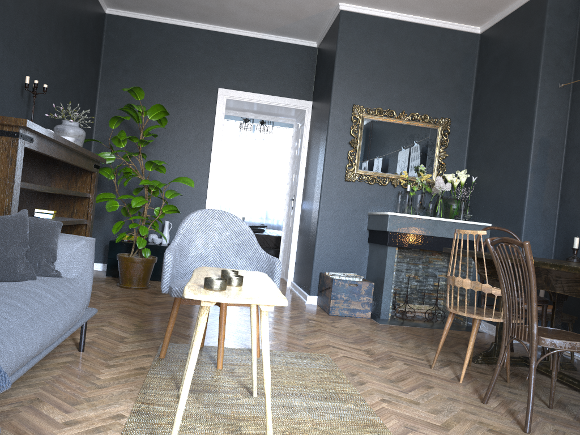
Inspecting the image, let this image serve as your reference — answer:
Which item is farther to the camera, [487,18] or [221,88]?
[221,88]

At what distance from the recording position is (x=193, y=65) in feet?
19.4

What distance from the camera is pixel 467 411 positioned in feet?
7.60

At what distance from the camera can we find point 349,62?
5.03 metres

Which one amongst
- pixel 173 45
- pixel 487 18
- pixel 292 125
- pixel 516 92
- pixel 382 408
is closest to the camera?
pixel 382 408

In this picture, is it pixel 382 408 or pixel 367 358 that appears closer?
pixel 382 408

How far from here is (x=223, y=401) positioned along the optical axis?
2.10 metres

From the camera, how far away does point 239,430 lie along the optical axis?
1.83 meters

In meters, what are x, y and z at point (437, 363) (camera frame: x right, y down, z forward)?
(0.92, 0.87, 3.14)

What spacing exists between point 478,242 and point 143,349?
8.07ft

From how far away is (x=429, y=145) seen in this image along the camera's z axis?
5.15 meters

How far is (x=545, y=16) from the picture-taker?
4.15 metres

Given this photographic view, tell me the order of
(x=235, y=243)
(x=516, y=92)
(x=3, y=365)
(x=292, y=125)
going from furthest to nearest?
(x=292, y=125) → (x=516, y=92) → (x=235, y=243) → (x=3, y=365)

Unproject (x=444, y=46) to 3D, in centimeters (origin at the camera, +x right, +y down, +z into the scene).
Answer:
(160, -185, 518)

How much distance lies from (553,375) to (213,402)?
1645 mm

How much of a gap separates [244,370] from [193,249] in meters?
0.74

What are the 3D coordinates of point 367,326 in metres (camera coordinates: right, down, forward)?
(0.64, 0.83, 4.13)

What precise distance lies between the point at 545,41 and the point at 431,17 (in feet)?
4.22

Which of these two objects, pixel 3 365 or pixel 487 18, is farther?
pixel 487 18

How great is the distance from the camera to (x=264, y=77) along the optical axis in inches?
238

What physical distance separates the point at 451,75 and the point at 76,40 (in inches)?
147

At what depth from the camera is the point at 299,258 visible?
19.0 ft

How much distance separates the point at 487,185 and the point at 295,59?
278 centimetres
